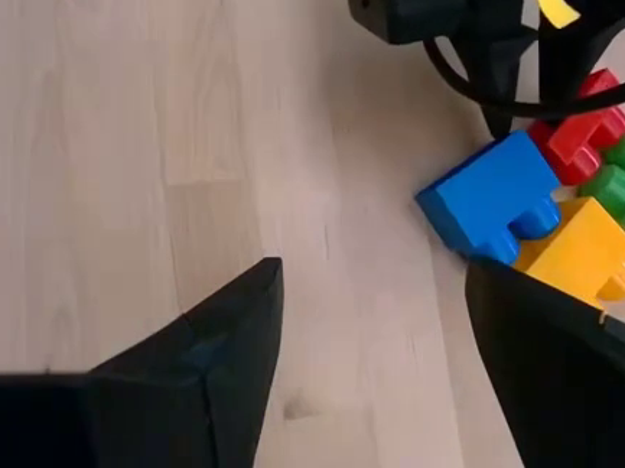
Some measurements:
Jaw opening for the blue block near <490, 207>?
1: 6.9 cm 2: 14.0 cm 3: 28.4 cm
1
